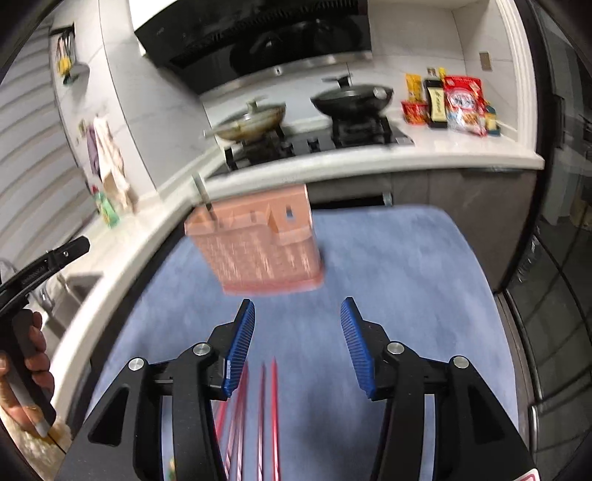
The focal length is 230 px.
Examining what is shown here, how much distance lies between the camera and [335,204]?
2.278 ft

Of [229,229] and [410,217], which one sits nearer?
[229,229]

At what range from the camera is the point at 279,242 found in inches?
12.16

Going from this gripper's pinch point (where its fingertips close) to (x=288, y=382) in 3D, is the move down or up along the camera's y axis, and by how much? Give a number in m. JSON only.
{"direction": "down", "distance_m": 0.130}

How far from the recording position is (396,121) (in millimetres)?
890

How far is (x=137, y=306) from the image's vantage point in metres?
0.423

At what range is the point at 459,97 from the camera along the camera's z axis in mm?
583

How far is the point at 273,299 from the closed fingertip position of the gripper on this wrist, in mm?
243

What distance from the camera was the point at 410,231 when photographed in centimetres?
40.7

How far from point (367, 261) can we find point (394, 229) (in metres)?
0.103

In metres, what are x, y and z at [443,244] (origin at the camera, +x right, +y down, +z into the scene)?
(0.266, -0.008, 0.357)

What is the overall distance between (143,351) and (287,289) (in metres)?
0.302

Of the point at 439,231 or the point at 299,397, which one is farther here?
the point at 439,231

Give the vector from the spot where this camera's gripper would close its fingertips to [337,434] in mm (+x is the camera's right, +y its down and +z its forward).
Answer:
(43, 167, 58)

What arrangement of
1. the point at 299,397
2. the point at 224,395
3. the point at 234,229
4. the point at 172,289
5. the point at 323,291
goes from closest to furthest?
1. the point at 224,395
2. the point at 299,397
3. the point at 234,229
4. the point at 323,291
5. the point at 172,289

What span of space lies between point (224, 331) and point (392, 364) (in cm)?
6.6

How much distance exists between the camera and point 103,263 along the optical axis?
535 mm

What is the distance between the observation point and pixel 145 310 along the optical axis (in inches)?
15.95

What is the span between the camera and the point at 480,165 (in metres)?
0.496

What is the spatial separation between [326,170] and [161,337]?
0.572 meters

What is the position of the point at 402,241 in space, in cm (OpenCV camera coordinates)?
(19.3, -1.4, 39.3)

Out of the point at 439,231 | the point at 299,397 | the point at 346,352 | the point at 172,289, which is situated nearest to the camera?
the point at 299,397

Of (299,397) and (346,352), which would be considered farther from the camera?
(346,352)

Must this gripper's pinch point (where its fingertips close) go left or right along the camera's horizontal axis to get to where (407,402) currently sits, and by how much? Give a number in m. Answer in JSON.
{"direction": "right", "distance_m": 0.030}

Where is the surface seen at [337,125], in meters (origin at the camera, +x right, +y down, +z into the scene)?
(0.154, -0.471, 0.776)

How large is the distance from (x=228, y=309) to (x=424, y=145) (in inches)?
27.41

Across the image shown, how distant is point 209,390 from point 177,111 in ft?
3.776
